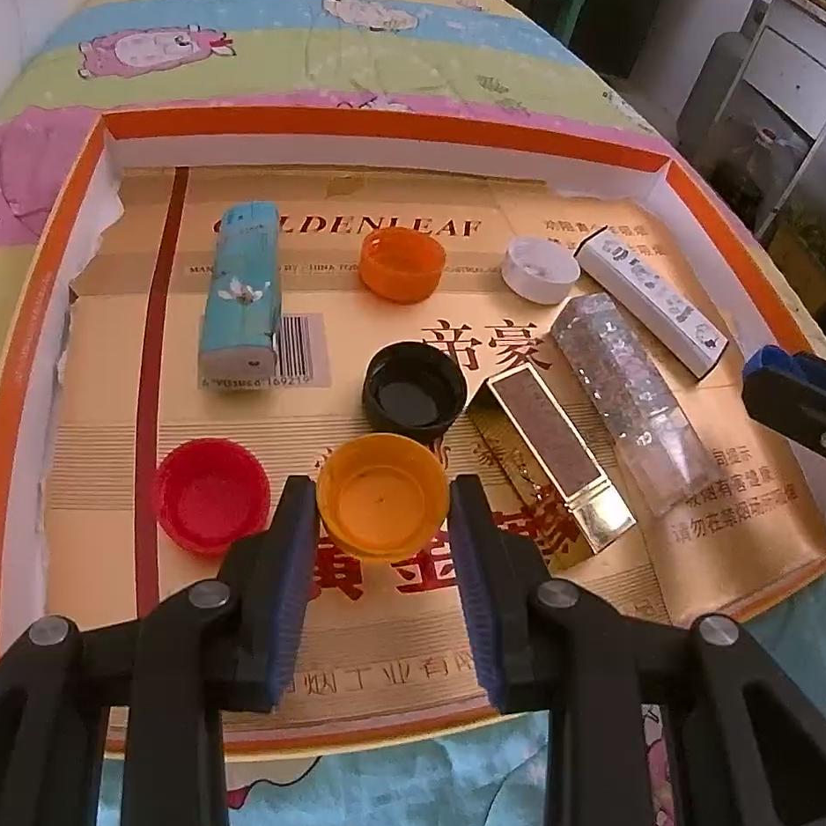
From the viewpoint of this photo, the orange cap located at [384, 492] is 127 millimeters away.
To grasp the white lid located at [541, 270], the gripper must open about 29 millimeters.
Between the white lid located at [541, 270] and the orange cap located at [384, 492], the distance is 116 millimeters.
